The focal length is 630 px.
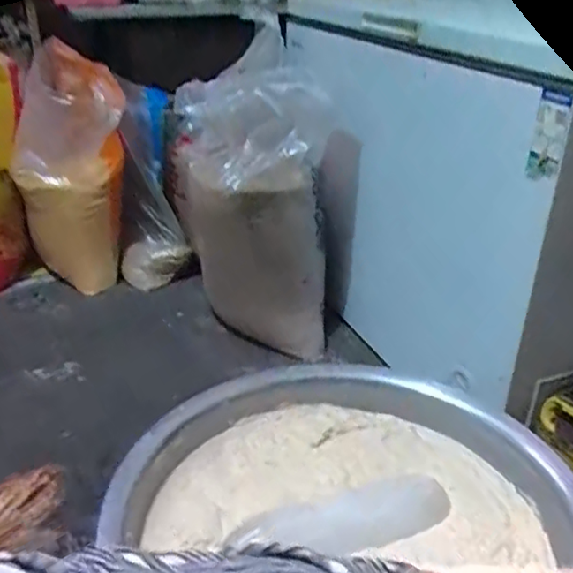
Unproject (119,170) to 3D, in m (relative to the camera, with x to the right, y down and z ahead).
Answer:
(-0.464, -0.322, 1.760)

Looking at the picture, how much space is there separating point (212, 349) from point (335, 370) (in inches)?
33.24

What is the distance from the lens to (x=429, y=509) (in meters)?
0.780

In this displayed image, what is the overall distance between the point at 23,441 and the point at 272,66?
1099 mm

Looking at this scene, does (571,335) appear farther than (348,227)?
No

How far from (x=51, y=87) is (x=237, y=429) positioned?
991mm

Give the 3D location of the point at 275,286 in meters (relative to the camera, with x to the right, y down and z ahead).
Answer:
(-0.028, 0.000, 1.569)

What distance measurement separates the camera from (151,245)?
2015 millimetres

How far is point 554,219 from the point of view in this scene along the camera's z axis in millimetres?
1051

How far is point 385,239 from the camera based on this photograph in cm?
172.8

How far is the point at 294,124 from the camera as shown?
4.712 feet

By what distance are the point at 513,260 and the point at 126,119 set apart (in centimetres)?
112.6

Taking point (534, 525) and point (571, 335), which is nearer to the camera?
point (534, 525)

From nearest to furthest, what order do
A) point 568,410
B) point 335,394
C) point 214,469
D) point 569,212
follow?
point 214,469
point 335,394
point 569,212
point 568,410

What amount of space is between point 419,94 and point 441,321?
0.664 meters

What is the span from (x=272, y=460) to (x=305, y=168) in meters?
0.770

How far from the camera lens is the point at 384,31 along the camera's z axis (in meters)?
1.290

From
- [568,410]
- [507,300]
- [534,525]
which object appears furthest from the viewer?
[507,300]

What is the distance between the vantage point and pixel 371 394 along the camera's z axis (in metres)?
0.947

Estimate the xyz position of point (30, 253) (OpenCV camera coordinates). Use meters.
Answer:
(-0.809, -0.103, 1.998)

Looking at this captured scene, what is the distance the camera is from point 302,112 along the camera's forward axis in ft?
4.687

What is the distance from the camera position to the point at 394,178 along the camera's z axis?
165.0cm

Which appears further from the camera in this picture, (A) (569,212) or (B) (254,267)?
(B) (254,267)
